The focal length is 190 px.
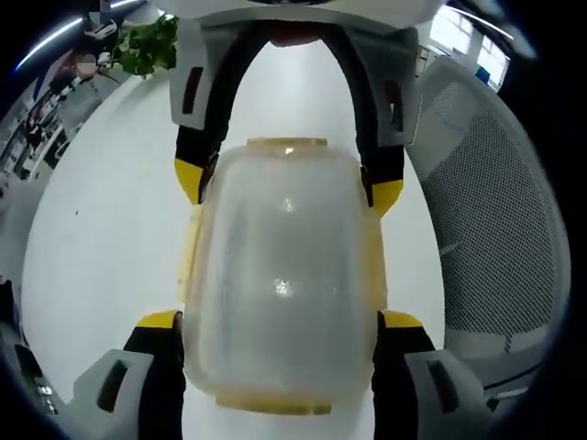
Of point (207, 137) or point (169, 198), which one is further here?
point (169, 198)

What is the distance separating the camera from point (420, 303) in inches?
5.74

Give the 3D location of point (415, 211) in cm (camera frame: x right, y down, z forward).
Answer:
(14.8, -1.3, 18.9)

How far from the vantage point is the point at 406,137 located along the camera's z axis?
0.267 ft

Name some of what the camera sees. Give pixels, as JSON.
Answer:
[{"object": "grey mesh chair", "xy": [486, 211]}, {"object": "white table", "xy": [101, 229]}, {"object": "clear plastic container", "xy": [280, 275]}, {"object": "potted plant", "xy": [147, 46]}]

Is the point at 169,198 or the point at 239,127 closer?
the point at 169,198

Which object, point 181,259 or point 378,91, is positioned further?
point 181,259

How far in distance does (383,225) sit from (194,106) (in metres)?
0.188

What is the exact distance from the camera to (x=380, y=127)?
0.259 feet

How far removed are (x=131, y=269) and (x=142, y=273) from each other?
0.021 m

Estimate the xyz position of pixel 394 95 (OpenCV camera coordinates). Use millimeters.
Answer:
(50, -59, 66)

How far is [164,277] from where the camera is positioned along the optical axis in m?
0.166

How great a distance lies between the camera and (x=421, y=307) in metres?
0.144

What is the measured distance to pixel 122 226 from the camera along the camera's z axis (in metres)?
0.193

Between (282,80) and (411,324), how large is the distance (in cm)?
43.5

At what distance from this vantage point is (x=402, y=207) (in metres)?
0.192

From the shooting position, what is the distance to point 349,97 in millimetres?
292
